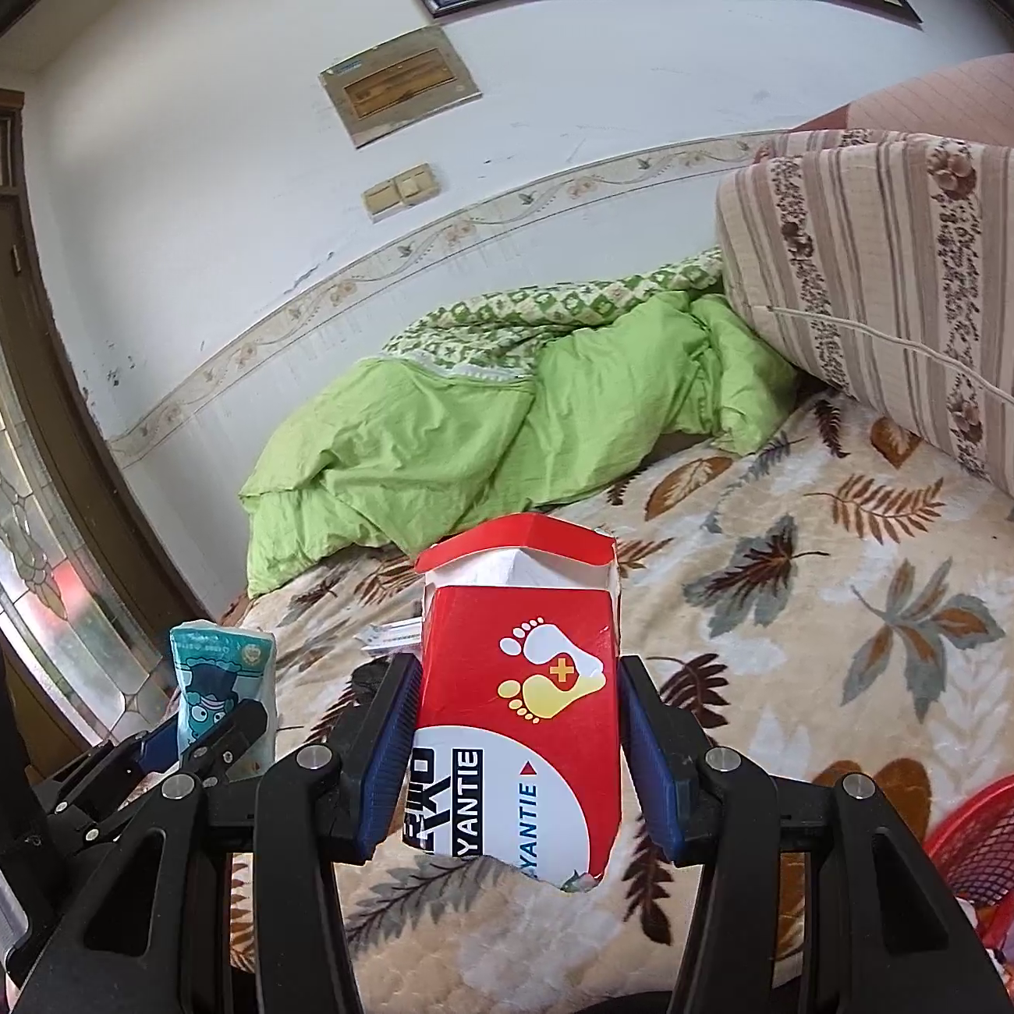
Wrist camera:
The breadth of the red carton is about 4.3cm.
